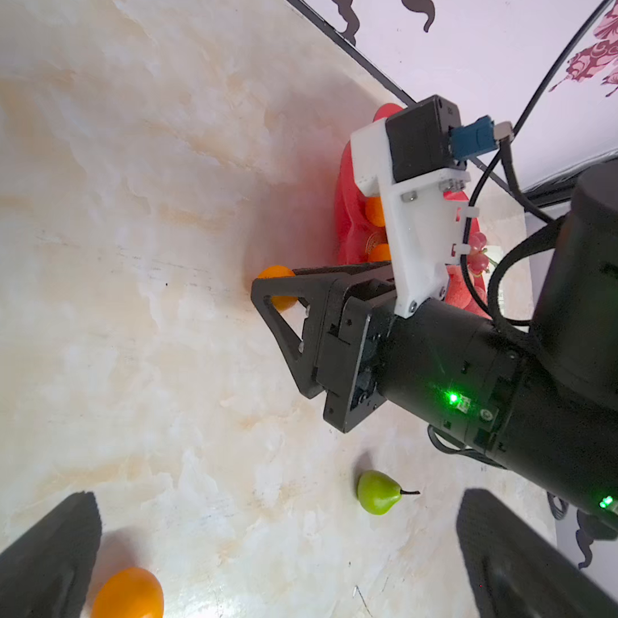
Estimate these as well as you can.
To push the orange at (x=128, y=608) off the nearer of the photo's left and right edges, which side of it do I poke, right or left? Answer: right
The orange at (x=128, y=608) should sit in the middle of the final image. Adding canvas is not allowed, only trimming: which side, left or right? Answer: right
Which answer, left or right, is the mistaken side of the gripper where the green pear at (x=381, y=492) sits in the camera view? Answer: left
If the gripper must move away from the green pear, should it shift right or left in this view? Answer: left
